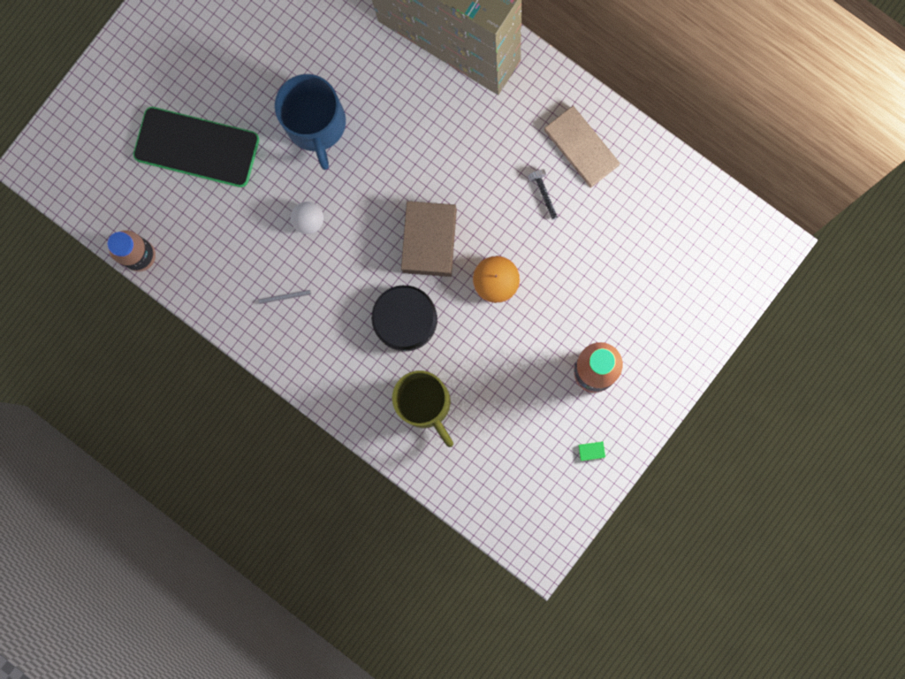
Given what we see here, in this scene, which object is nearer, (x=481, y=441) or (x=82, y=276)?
(x=481, y=441)

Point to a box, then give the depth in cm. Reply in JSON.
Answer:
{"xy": [581, 147], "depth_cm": 205.5}

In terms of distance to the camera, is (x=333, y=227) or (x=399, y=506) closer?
(x=333, y=227)

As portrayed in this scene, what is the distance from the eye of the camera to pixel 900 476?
289.1 centimetres

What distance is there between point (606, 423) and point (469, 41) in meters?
0.52

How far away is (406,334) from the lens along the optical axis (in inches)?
79.85

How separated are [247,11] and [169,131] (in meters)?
0.19

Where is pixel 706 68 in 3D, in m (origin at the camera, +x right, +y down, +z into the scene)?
(0.327, -0.348, 2.015)

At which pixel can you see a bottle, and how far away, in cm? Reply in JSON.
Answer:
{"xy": [131, 250], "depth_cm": 199.1}

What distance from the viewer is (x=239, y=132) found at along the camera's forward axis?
6.850 ft

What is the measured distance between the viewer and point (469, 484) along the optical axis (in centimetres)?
204.3

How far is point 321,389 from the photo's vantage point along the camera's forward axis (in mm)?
2062

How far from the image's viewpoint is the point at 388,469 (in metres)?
2.05

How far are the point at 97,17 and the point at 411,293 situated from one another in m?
1.31

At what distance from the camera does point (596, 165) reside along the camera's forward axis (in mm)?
2052

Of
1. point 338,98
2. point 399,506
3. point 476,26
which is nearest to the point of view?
point 476,26

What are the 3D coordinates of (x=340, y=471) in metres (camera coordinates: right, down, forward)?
(-0.209, 0.247, 2.934)

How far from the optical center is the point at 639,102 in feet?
7.80

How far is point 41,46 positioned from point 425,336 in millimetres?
1378
